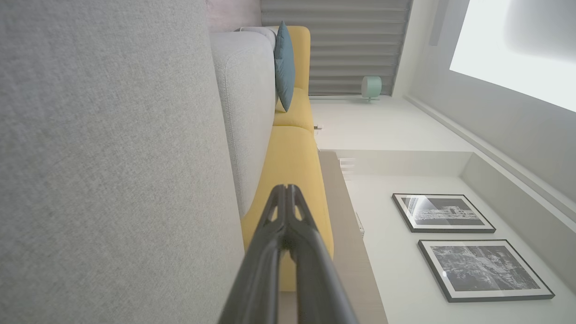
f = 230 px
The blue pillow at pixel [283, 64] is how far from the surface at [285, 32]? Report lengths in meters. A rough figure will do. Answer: 0.3 m
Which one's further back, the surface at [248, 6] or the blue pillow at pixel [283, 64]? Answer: the surface at [248, 6]
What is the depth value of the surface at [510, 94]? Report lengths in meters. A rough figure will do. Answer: 2.0 m
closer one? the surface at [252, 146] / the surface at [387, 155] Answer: the surface at [252, 146]
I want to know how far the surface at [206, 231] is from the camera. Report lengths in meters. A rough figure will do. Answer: 0.3 m
